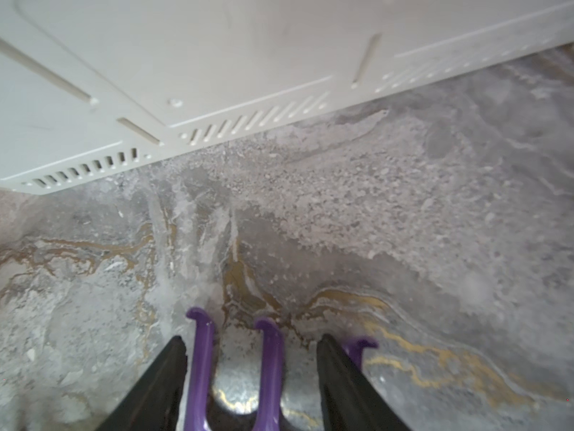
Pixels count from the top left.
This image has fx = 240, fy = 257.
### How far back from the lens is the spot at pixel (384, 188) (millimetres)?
111 millimetres.

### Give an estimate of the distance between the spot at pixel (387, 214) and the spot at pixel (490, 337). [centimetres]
5.8 centimetres.

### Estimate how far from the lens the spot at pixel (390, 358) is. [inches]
4.3 inches.

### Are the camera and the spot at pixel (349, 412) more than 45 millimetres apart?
Yes.

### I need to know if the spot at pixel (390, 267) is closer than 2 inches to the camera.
No.

